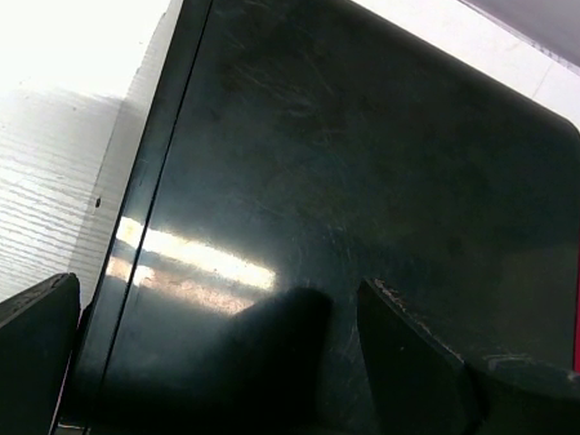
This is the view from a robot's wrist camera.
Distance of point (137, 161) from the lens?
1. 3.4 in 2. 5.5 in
2
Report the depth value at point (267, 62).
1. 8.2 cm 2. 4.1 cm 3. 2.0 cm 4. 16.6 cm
4
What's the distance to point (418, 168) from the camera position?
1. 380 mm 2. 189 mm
2
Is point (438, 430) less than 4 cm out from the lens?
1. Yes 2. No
2
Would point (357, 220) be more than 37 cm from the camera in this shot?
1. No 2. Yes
1
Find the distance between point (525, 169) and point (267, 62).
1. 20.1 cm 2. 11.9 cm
2
